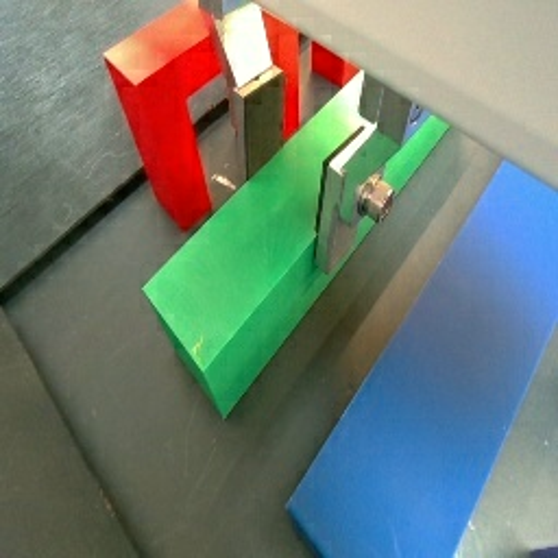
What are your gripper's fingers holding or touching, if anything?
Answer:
The green block
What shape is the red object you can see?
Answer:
It is an angular, blocky shape with legs and a gap between them, like an arch or a fork.
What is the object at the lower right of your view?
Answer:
It is a long blue block with a flat top.
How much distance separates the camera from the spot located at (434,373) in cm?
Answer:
About 10.5 cm
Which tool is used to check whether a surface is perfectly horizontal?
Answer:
A spirit level
